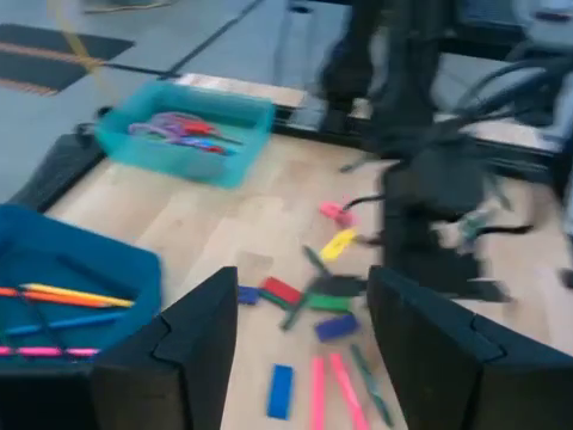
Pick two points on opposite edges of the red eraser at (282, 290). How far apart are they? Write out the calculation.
Real size ≈ 4.8 cm
Endpoints: (264, 280), (299, 299)
Size in the image = √((299 - 264)² + (299 - 280)²) = 40 px
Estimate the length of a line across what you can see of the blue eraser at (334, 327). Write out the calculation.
Real size ≈ 4.8 cm
Endpoints: (316, 334), (356, 321)
Size in the image = √((356 - 316)² + (334 - 321)²) = 42 px
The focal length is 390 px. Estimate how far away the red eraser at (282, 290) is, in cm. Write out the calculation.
Distance = focal length × real size / size in the image = 390 × 4.8 / 40 = 46.8 cm
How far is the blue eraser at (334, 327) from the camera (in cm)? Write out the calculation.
Distance = focal length × real size / size in the image = 390 × 4.8 / 42 = 44.6 cm
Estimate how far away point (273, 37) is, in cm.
348.8
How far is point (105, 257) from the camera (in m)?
0.46
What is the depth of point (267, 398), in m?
0.38
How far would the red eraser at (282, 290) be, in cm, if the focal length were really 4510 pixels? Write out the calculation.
Distance = focal length × real size / size in the image = 4510 × 4.8 / 40 = 541.2 cm
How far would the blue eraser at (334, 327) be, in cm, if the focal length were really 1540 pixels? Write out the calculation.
Distance = focal length × real size / size in the image = 1540 × 4.8 / 42 = 176.0 cm
